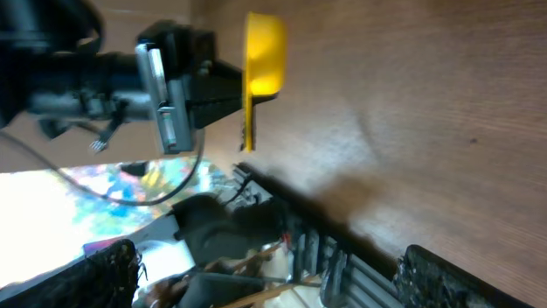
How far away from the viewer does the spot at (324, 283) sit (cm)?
33 cm.

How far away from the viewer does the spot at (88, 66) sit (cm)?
22 cm.

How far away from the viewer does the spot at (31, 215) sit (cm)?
186 cm.

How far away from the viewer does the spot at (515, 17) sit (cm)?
18 cm.

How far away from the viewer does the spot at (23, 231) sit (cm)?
186 cm.

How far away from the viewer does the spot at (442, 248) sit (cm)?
24 cm.

